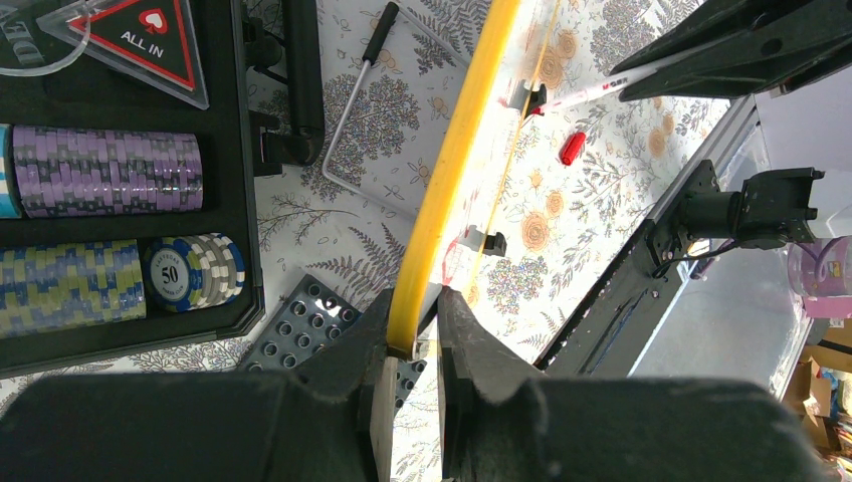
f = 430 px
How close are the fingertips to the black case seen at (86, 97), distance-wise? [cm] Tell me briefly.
Distance is 18.8 cm.
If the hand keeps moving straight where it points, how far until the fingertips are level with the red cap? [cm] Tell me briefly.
That'd be 30.1 cm.
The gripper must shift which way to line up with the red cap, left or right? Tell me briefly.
Looks like right.
